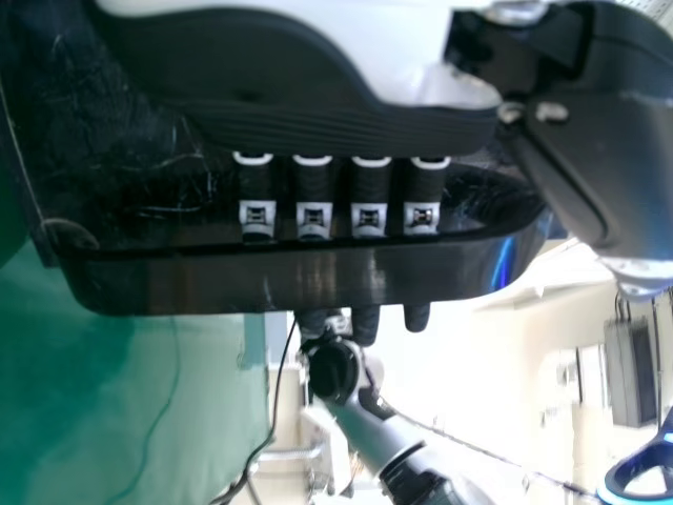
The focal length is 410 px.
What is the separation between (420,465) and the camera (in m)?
0.318

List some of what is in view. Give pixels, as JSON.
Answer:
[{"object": "handle", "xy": [304, 280]}]
